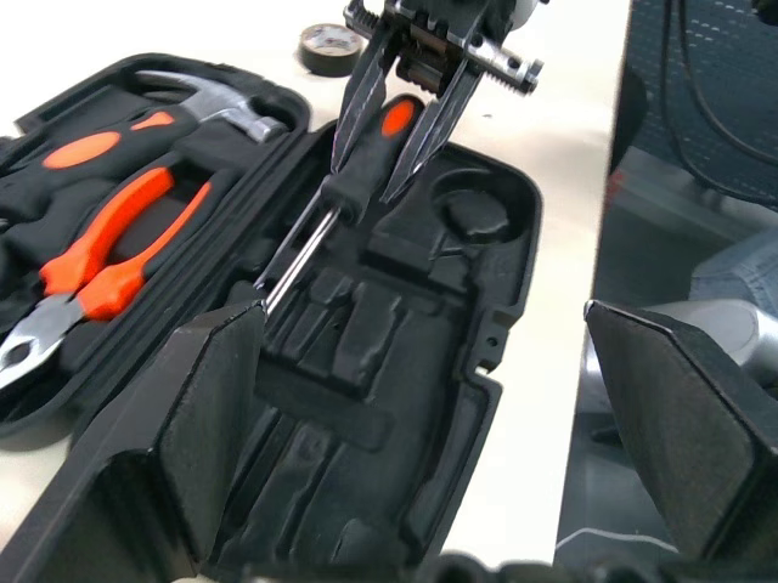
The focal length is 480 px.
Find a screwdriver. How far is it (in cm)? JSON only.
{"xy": [347, 191], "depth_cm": 23.7}
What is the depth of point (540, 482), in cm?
22.7
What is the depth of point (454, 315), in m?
0.25
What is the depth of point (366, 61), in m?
0.24
